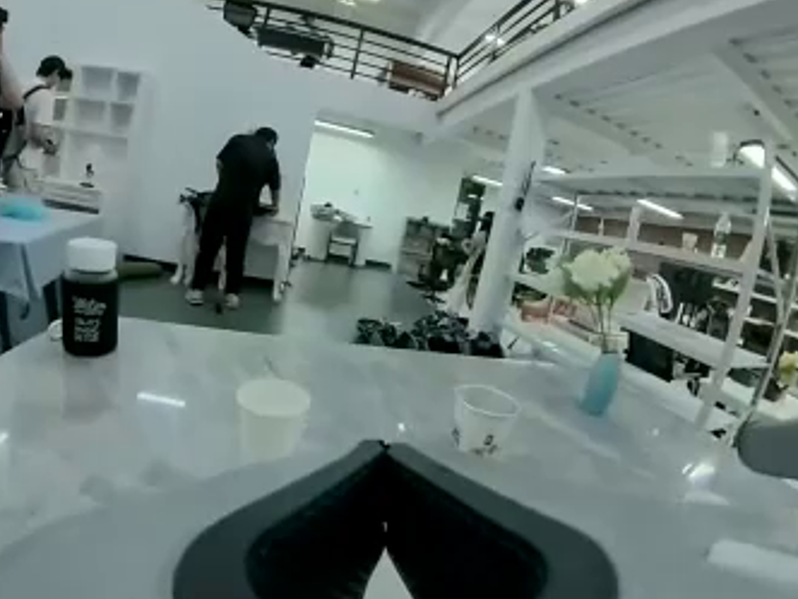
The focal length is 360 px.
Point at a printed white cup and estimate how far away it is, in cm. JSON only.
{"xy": [486, 419], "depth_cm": 37.1}
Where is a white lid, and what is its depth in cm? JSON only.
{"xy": [92, 256], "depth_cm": 41.8}
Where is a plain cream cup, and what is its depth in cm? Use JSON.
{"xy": [270, 417], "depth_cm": 31.3}
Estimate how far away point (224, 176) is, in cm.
270.5
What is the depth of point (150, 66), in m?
2.90
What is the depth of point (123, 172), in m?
2.95
